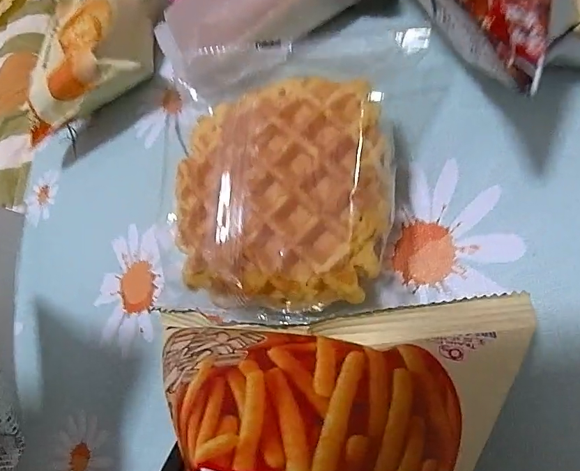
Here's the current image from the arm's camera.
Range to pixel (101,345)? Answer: 20.4 centimeters.
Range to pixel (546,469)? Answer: 10.2 centimeters.
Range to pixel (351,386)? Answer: 8.3 centimeters.
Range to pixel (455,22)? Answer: 11.2 centimeters.
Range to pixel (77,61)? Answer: 19.9 centimeters.
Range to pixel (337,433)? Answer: 7.5 centimeters.
